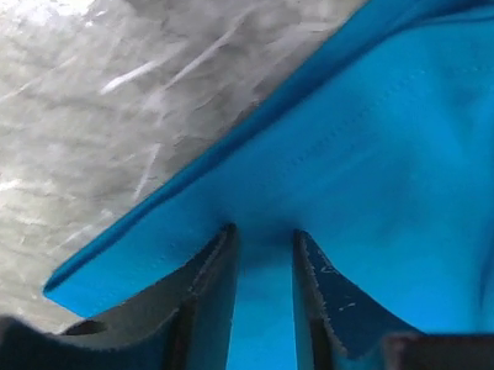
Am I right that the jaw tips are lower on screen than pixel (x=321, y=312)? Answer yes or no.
no
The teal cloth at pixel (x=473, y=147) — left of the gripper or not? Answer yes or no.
no
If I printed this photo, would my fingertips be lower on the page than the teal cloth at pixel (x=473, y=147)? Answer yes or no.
yes
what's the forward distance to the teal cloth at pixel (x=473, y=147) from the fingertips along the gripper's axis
~2.0 centimeters
